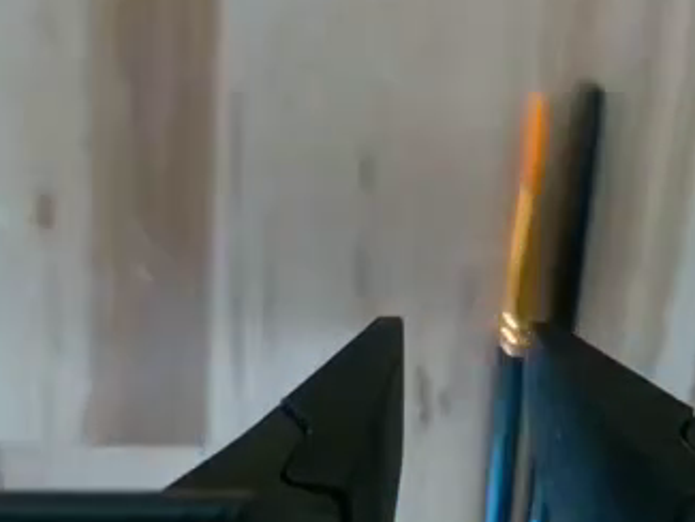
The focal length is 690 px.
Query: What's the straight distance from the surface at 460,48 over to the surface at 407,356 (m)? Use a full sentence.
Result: distance from the surface at 460,48 to the surface at 407,356 is roughly 0.052 metres
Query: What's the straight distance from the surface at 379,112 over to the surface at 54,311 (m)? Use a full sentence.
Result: distance from the surface at 379,112 to the surface at 54,311 is roughly 0.060 metres
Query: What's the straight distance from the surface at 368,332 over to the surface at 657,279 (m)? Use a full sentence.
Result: distance from the surface at 368,332 to the surface at 657,279 is roughly 0.055 metres
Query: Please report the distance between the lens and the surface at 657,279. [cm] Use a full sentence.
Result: The surface at 657,279 appears at a camera distance of 11.8 centimetres.
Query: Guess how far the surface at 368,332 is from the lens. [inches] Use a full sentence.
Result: In camera coordinates, the surface at 368,332 has a depth of 3.9 inches.
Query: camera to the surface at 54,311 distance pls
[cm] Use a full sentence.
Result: Relative to the camera, the surface at 54,311 sits at a depth of 11.4 centimetres.
